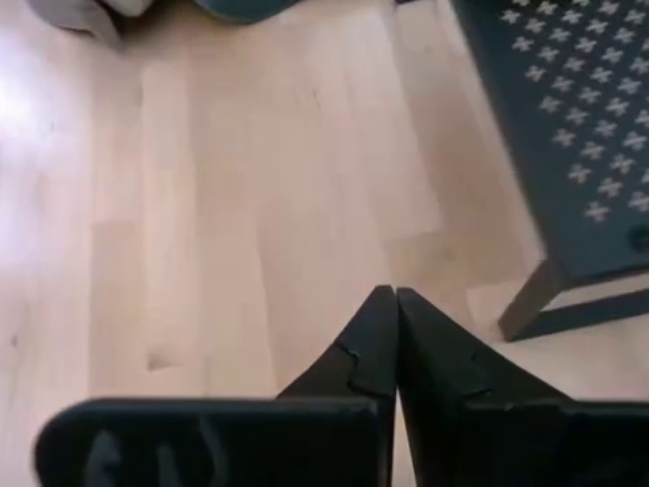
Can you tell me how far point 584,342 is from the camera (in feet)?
0.878

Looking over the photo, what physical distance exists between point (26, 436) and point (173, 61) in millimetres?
332

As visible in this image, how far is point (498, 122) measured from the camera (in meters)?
0.174

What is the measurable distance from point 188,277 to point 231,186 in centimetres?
8.1

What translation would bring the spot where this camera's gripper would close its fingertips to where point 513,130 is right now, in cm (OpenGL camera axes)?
(5.6, 6.2, -5.6)

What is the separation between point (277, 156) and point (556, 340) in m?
0.247

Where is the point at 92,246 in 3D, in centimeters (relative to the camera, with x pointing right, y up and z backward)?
(-18.9, -0.3, -36.7)

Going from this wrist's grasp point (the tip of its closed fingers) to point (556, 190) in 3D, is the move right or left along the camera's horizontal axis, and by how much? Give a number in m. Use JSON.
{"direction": "right", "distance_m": 0.066}

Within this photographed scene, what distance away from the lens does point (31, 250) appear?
0.378 m

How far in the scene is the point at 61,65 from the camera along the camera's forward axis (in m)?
0.451

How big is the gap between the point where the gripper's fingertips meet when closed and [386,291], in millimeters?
10

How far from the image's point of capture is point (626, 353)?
260 millimetres

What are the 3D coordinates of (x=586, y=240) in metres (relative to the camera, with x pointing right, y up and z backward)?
(0.091, 0.001, -0.145)

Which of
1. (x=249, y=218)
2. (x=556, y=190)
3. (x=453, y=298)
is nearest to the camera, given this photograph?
(x=556, y=190)

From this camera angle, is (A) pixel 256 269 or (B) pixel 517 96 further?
(A) pixel 256 269

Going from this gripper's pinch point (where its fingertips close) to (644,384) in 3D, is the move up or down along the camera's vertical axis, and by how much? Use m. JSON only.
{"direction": "down", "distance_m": 0.069}

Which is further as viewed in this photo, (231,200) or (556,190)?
(231,200)

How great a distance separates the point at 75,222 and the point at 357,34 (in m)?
0.294

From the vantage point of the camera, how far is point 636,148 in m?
0.149

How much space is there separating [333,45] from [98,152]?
232 millimetres

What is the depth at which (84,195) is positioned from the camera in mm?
387

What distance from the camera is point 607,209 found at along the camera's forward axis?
0.477ft

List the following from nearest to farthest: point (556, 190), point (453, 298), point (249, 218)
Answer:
point (556, 190) → point (453, 298) → point (249, 218)

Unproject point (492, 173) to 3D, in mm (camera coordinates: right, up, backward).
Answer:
(126, 52, -319)

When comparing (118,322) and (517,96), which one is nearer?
(517,96)

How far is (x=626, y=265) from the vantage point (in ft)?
0.465

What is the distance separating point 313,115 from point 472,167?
13.9 centimetres
